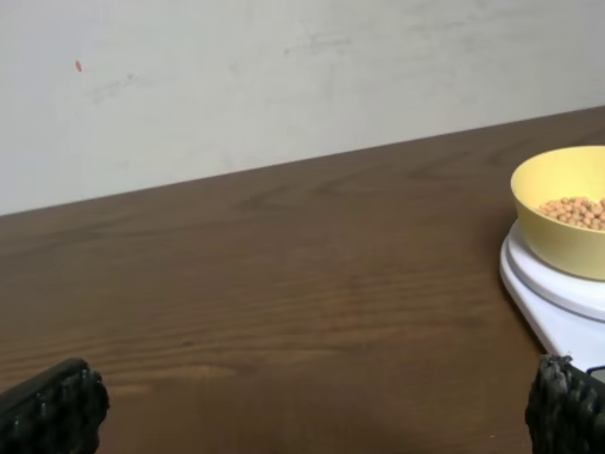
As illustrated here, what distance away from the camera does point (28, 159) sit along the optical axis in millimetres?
576

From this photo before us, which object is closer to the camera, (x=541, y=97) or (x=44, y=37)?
(x=44, y=37)

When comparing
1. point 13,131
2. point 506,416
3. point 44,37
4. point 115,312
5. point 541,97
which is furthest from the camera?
point 541,97

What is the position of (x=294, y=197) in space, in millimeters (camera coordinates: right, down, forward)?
(-9, -33, 513)

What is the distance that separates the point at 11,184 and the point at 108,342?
0.348m

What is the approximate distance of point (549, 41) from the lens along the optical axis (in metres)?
0.571

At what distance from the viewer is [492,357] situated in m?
0.284

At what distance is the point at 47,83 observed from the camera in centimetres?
53.6

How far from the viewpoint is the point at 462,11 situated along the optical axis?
21.44 inches

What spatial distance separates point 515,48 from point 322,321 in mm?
458

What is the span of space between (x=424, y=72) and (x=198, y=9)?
0.283 metres

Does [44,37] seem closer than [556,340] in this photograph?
No

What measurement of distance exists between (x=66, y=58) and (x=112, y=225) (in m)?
0.196

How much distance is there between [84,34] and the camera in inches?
20.26

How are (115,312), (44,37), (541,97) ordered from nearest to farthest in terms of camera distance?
(115,312) → (44,37) → (541,97)

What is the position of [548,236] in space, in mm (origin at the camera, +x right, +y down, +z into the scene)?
(154, 6, 278)

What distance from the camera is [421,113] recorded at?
23.67 inches

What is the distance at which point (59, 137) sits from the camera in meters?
0.567

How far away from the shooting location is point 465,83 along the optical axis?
587mm

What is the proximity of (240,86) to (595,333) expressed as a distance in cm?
45.4

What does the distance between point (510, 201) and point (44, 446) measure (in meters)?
0.436

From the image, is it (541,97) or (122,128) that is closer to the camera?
(122,128)

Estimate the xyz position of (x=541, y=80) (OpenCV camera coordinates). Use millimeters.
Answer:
(320, -196, 595)
